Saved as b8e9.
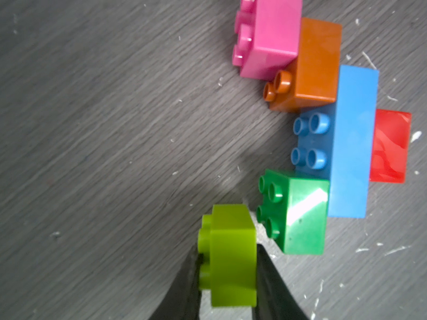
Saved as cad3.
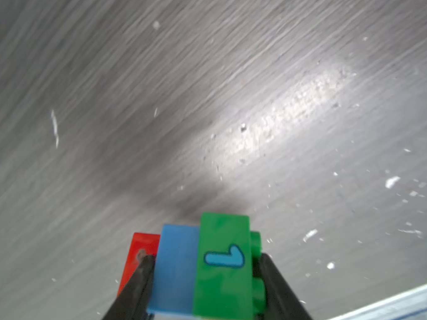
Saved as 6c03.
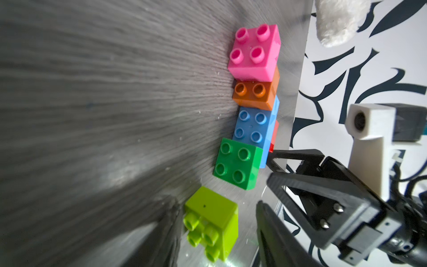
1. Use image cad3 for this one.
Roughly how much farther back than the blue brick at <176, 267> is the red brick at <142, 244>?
Approx. 2.2 cm.
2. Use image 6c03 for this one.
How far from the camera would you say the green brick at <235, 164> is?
Approx. 11.4 cm.
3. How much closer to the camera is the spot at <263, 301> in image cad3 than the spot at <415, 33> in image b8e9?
3.1 cm.
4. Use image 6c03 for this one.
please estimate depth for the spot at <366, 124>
Approx. 14.1 cm.
